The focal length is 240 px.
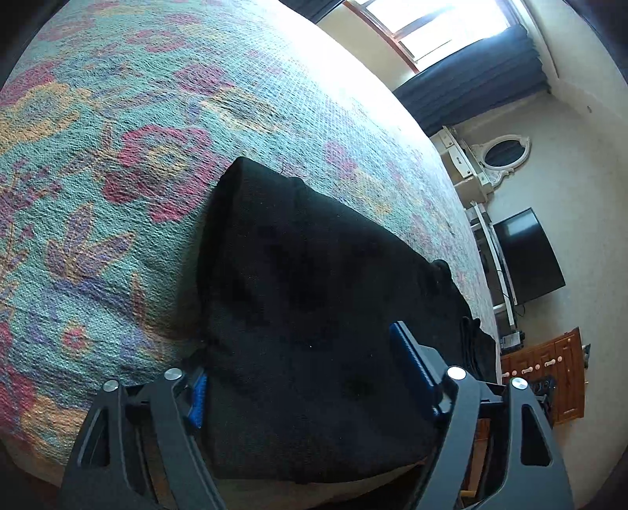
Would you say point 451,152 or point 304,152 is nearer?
point 304,152

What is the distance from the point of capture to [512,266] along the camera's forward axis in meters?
1.467

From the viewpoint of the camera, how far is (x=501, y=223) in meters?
1.698

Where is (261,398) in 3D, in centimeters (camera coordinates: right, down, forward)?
(-2.4, 5.9, 9.4)

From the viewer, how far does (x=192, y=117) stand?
144 mm

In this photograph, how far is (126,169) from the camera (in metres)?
0.098

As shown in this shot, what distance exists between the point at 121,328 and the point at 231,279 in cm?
5.8

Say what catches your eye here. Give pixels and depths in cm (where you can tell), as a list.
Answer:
- television (528,255)
- bed (165,130): 12.4 cm
- folded black pants (314,275): 14.9 cm

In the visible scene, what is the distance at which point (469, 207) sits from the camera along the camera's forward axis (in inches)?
81.89

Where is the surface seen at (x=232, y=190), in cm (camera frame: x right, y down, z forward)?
(-4.4, -3.9, 12.0)

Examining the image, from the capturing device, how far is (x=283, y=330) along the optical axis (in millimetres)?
121

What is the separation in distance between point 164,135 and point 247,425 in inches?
6.84

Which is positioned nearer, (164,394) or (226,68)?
(164,394)

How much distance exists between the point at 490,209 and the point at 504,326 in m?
1.235

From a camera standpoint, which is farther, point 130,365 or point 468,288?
point 468,288

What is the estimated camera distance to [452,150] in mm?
2124

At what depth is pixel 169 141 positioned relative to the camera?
0.407ft

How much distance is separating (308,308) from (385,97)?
42.28 inches
